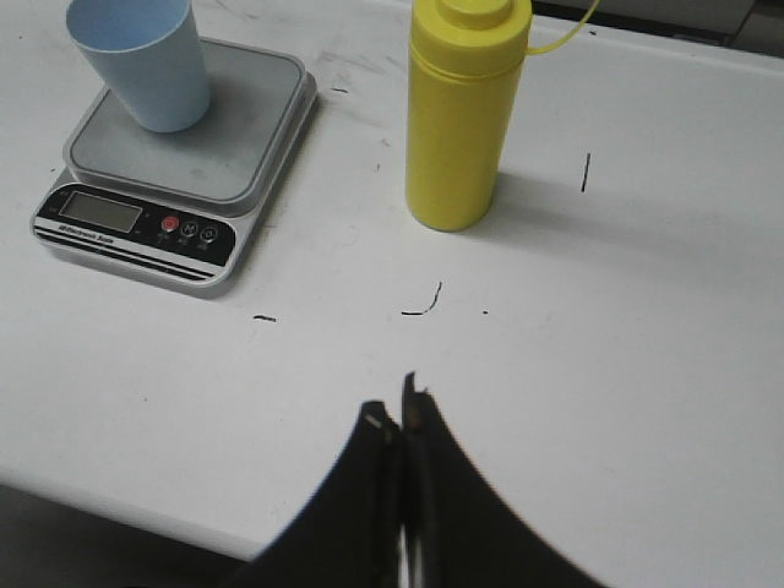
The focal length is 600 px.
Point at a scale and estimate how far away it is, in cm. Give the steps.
Location: (162, 208)
Edges: (85, 115), (271, 199)
Apparent size = √((271 - 85)² + (199 - 115)²) = 204 px
Physical size ≈ 15.0 cm
Depth = focal length × physical size / apparent size = 600 × 15.0 / 204 = 44.1 cm
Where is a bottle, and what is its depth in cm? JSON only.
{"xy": [469, 43], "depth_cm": 29.5}
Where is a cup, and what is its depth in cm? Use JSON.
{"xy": [162, 70], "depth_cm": 37.5}
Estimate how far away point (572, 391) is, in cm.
38.0
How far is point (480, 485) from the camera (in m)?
0.082
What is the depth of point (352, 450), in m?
0.092
